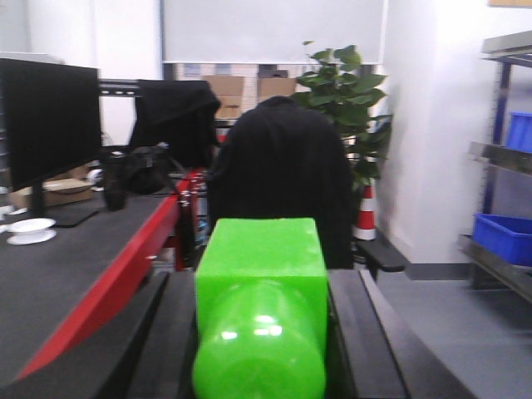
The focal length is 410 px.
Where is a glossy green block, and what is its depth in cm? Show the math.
Location: (261, 274)
Endpoints: (197, 307), (325, 309)
Size in pixels = sqrt((325 - 197)**2 + (309 - 307)**2) = 128 px
Physical size ~ 2.9 cm
Depth = focal length * physical size / size in pixels = 410 * 2.9 / 128 = 9.3 cm
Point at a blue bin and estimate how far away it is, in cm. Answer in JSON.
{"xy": [504, 236], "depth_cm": 199.9}
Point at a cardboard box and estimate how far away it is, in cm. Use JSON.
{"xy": [65, 190], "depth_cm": 137.5}
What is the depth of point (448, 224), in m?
2.42
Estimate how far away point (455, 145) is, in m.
2.33
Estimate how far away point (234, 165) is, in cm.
149.1
